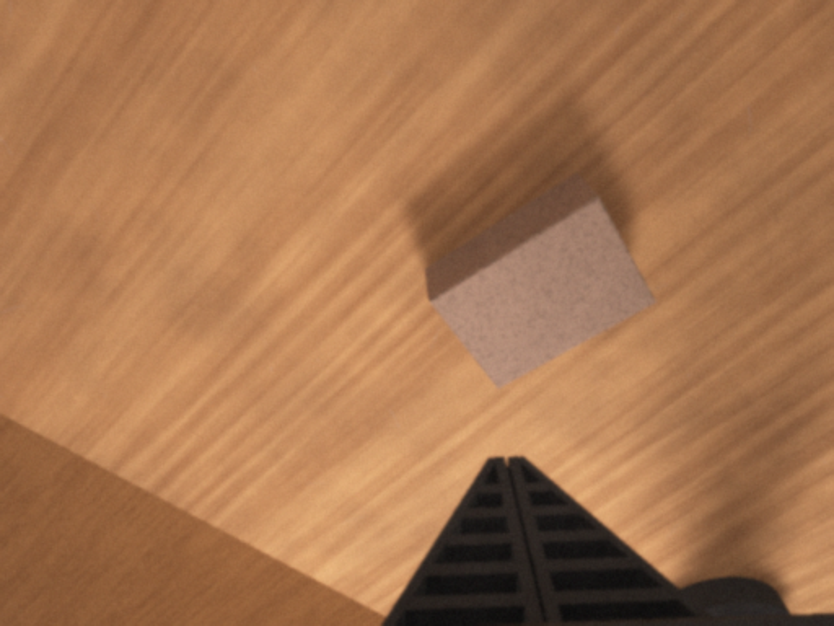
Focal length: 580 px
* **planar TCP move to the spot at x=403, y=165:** left by 0.9 inches, up by 1.6 inches
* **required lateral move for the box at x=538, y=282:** right
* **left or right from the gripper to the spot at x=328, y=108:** left
